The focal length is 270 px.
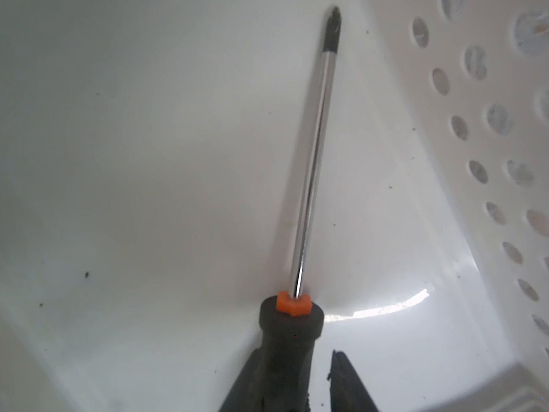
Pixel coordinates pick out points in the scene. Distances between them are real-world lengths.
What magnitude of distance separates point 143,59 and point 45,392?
5.18 inches

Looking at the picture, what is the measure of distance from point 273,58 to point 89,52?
66 mm

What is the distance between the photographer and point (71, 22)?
102 millimetres

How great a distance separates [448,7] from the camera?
63 millimetres

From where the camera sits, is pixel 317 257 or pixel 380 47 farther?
pixel 317 257

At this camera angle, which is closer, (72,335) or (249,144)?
(249,144)

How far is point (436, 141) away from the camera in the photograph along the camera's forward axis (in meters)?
0.091

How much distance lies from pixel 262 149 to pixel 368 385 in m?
0.111

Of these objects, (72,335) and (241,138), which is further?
(72,335)

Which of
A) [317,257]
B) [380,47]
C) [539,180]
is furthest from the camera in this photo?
[317,257]

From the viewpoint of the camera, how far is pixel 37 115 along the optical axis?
0.109 metres

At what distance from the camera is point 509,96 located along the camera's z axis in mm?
61

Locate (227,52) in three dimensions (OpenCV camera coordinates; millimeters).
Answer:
(-16, -52, 99)

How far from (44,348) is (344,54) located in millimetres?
166

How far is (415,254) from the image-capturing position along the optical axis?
108 mm

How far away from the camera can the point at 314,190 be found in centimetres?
10.4

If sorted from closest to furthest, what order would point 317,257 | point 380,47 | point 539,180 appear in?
point 539,180
point 380,47
point 317,257

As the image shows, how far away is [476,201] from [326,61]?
0.070m

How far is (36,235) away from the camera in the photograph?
118 mm

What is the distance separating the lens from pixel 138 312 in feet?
0.402

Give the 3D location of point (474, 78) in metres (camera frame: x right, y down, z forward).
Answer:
(0.053, -0.032, 0.066)

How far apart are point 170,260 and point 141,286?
1.7 centimetres

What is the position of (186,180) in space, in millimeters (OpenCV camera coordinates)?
(-33, -10, 109)
